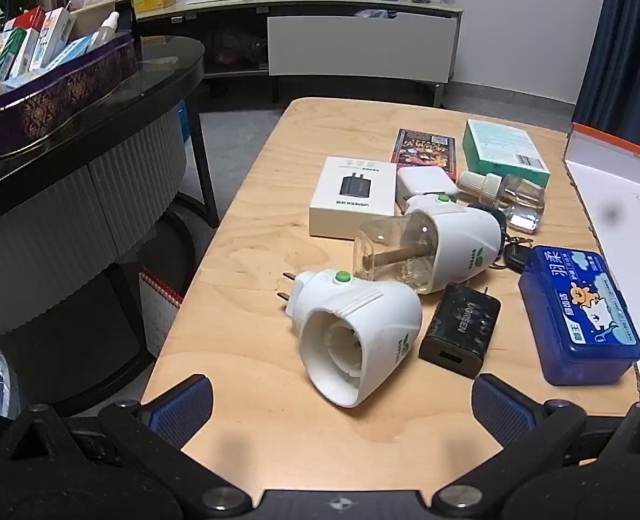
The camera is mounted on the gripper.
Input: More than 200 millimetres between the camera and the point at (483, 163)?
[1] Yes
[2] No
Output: 1
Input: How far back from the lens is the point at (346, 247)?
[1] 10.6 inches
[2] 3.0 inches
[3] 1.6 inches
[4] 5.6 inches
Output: 1
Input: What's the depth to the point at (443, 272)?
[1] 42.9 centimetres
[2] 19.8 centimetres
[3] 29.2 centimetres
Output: 2
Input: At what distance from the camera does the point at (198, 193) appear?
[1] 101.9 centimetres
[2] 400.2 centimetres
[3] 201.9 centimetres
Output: 1
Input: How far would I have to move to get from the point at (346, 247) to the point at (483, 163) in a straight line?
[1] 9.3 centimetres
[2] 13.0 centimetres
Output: 2
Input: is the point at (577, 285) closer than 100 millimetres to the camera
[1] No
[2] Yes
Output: 1
